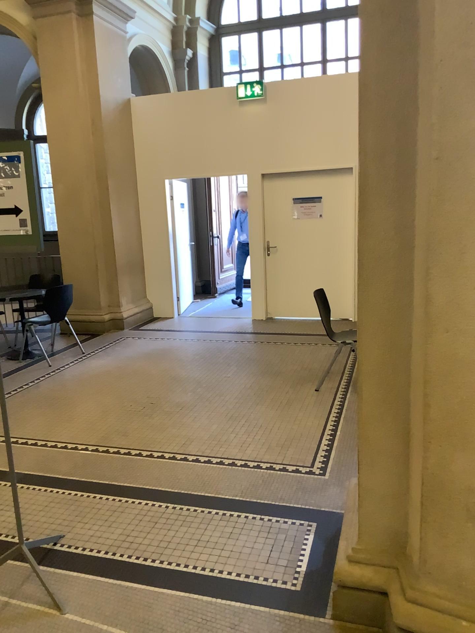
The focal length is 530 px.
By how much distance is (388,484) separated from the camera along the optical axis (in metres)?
1.91

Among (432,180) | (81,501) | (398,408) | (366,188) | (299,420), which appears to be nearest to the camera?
(432,180)

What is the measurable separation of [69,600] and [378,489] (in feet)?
4.35

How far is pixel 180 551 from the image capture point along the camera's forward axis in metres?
2.41

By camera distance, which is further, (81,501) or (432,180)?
(81,501)

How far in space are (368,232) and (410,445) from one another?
0.74 metres

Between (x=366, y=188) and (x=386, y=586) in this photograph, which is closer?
(x=366, y=188)

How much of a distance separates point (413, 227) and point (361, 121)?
0.39 m

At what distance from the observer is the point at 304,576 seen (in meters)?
2.19

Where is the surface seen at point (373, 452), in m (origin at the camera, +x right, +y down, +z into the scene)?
(0.50, 0.52, 1.91)

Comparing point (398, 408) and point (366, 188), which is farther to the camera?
point (398, 408)

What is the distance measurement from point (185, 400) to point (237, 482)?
4.75 feet

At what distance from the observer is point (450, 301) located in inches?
59.3

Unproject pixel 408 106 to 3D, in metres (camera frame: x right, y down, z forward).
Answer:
(0.54, -0.64, 1.64)

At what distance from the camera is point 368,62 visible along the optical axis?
1.66m

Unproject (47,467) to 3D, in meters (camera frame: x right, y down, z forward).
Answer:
(-1.18, 0.98, 3.28)

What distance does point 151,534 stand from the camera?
255cm

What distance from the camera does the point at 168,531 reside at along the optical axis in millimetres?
2559

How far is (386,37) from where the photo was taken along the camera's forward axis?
1619mm

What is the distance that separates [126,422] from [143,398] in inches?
20.3

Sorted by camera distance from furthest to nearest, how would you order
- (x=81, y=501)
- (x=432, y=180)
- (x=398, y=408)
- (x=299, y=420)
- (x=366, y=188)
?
(x=299, y=420) > (x=81, y=501) > (x=398, y=408) > (x=366, y=188) > (x=432, y=180)

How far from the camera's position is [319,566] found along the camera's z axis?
226 cm

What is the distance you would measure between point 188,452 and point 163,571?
1144 millimetres
